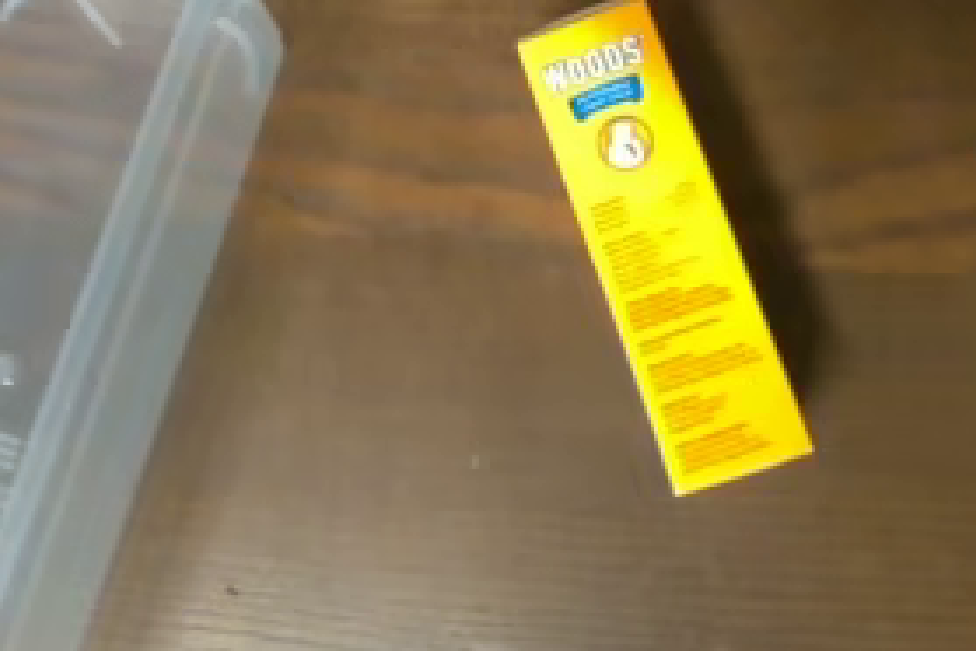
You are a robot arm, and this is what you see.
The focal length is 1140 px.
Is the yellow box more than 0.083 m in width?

Nope

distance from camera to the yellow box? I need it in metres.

0.334

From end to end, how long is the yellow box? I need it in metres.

0.142

